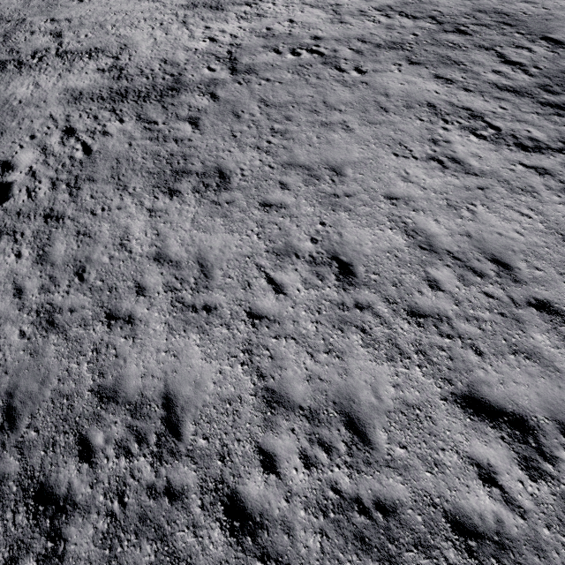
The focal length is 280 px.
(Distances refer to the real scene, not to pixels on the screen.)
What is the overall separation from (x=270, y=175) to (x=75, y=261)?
285 inches

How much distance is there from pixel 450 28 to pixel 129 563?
23323 mm

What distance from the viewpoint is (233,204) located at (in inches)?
387

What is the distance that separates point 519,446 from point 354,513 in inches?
135

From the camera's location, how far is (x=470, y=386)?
19.9 feet

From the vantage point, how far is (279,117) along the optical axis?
12.1m

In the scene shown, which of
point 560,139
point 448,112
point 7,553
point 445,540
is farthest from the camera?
point 448,112

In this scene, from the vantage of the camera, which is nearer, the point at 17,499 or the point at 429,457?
the point at 429,457

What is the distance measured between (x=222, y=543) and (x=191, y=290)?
5.70 metres

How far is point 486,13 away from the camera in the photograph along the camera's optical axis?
14812mm

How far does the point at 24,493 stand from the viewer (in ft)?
19.6

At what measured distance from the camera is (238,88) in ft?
45.2

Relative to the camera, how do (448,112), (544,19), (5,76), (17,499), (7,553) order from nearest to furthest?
(7,553), (17,499), (448,112), (544,19), (5,76)

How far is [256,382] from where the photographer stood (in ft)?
21.8

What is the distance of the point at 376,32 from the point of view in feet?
49.8

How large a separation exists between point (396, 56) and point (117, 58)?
16.2 metres

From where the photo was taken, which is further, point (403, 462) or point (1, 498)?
point (1, 498)

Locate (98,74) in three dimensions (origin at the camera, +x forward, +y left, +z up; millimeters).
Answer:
(16391, 10680, 12062)

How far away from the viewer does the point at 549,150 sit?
9.43 m

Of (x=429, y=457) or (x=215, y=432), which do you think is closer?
(x=429, y=457)

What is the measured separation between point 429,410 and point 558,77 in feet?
48.1

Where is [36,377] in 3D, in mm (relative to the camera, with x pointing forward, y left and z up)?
(7332, 6381, -2463)

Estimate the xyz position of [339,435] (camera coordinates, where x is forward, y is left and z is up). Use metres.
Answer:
(5.89, -1.19, -3.19)
